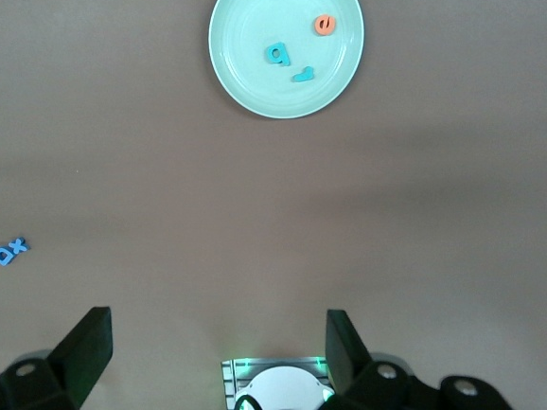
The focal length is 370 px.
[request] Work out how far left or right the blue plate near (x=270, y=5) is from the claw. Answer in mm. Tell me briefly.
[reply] 45 mm right, approximately.
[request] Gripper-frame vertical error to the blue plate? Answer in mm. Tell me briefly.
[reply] Roughly 254 mm up.
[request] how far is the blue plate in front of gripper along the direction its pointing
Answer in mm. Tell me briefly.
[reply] Approximately 340 mm.
